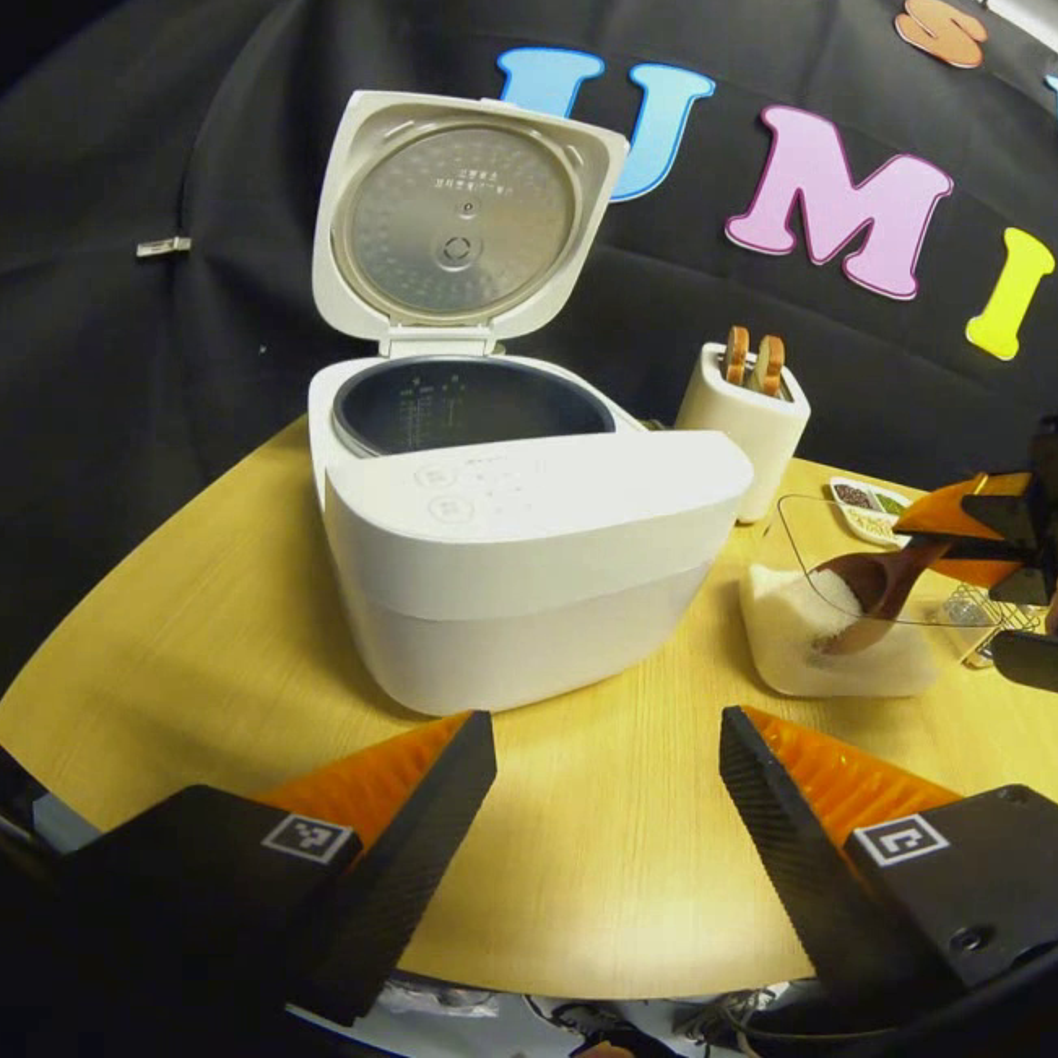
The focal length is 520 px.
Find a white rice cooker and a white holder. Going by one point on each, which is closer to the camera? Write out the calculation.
White rice cooker: pixel (529, 519), depth ≈ 20.6 cm
White holder: pixel (761, 418), depth ≈ 49.1 cm
Comparison: 20.6 < 49.1
Answer: white rice cooker
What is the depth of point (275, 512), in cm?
41.3
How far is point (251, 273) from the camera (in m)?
0.628
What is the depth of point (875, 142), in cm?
53.8
